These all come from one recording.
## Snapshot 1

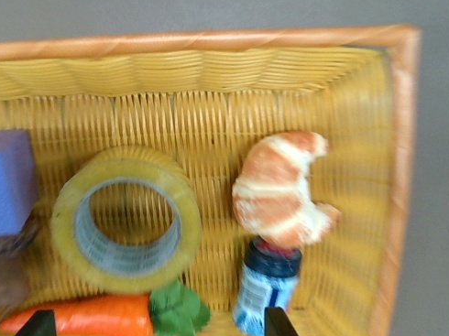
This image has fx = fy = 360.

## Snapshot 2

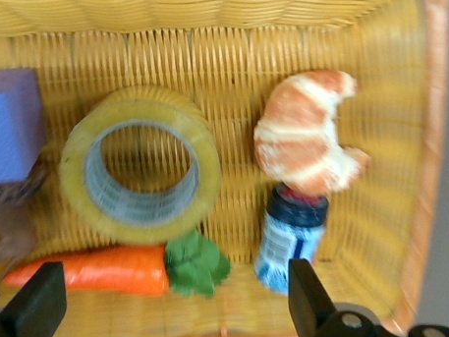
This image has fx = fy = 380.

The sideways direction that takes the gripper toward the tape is left.
